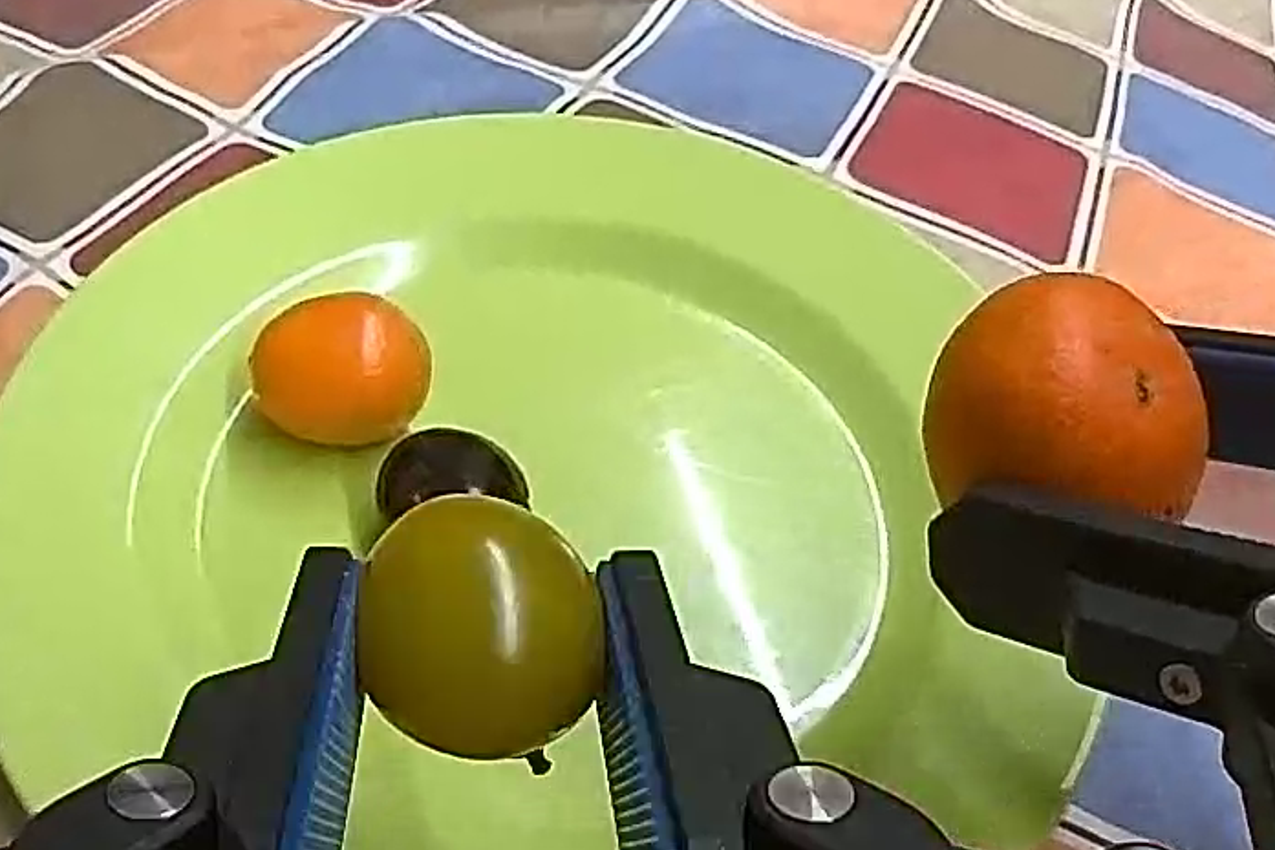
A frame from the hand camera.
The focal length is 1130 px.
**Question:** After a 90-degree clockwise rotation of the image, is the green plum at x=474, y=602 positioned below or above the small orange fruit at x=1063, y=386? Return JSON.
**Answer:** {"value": "above"}

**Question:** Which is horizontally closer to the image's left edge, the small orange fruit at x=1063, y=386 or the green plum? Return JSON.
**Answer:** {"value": "the green plum"}

